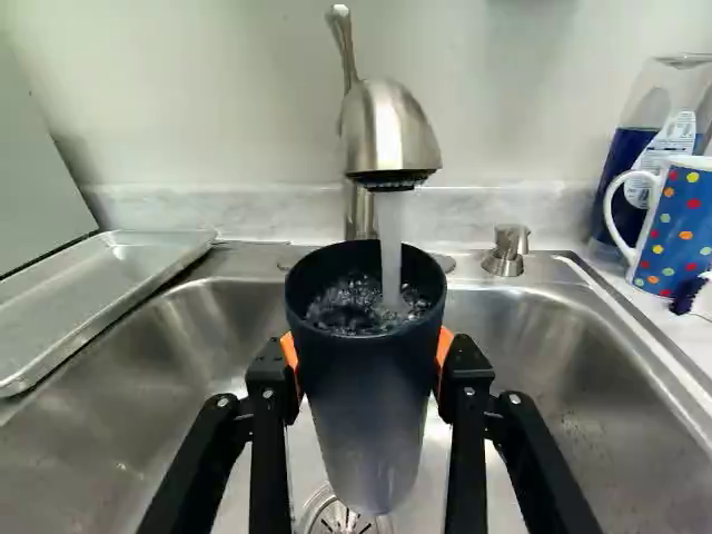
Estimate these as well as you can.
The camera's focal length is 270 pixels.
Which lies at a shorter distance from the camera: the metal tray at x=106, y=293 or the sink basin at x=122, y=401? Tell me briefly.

The sink basin is closer to the camera.

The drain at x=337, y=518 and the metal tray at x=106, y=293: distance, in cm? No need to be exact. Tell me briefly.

My estimate is 42 centimetres.

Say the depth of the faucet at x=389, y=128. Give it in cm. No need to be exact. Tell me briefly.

13 centimetres or so.

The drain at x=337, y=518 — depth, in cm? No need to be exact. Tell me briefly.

Around 32 centimetres.

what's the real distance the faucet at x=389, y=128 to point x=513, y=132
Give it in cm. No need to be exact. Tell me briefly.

35 centimetres

